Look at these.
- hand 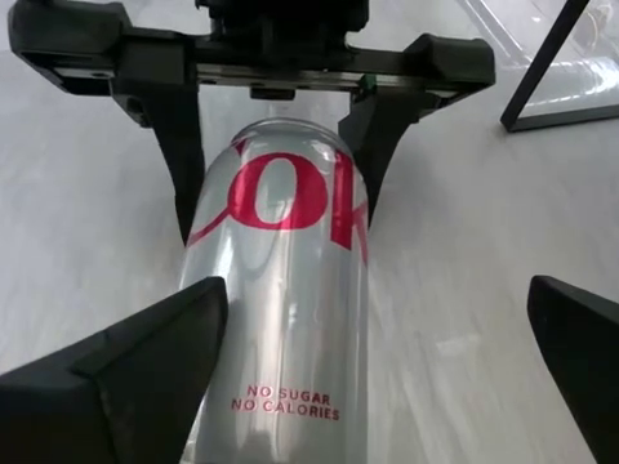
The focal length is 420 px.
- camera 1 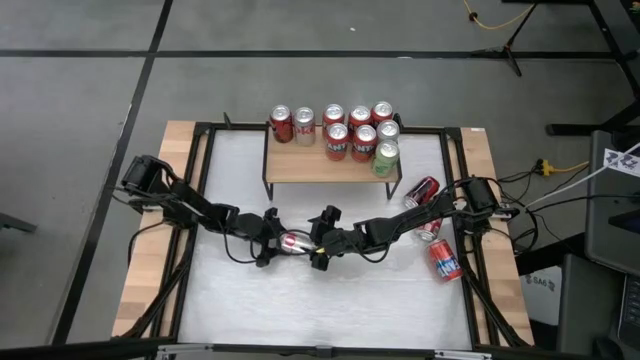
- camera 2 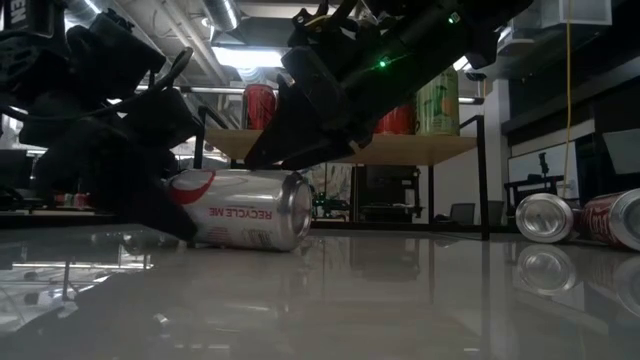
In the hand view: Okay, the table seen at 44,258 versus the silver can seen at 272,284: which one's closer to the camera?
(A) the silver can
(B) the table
A
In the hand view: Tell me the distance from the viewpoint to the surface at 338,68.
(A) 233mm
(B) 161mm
B
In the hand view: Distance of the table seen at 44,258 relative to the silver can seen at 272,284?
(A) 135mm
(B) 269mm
A
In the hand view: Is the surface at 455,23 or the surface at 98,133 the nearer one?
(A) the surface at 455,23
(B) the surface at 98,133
B
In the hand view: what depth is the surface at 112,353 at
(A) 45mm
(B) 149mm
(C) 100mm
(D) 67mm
D
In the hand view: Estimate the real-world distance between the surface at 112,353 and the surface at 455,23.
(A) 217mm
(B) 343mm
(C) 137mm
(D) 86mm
B
